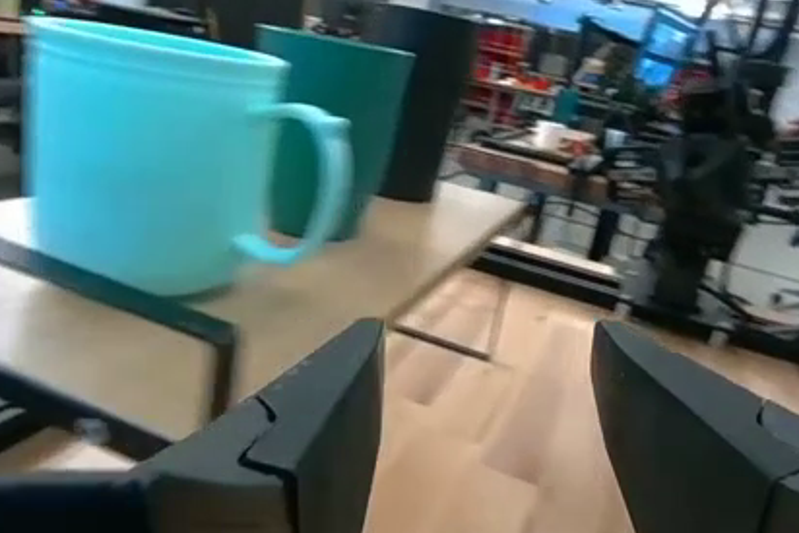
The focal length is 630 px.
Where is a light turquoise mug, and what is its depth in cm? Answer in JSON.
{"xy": [156, 113], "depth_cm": 20.3}
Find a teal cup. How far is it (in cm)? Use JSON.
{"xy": [350, 74], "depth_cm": 29.5}
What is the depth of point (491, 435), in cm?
45.0
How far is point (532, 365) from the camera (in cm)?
56.9
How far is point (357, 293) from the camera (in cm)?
27.5
